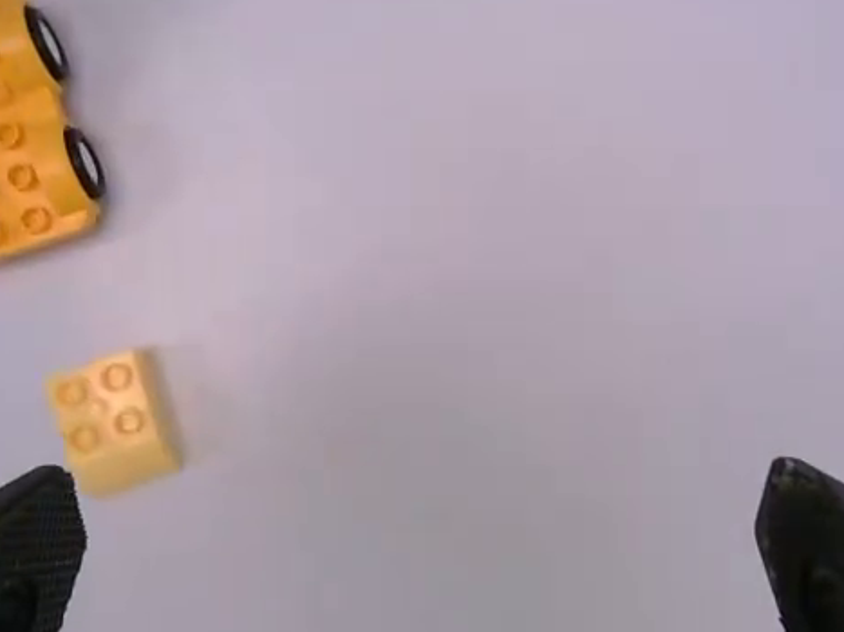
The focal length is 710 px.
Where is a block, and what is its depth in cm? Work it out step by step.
Location: (114, 423)
Opposite edges: (98, 360), (133, 487)
Apparent size = sqrt((133 - 98)**2 + (487 - 360)**2) = 132 px
Real size ~ 4.7 cm
Distance = focal length * real size / apparent size = 710 * 4.7 / 132 = 25.3 cm
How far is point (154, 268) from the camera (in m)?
0.269
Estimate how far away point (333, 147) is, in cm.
28.2
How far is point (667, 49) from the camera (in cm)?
30.4
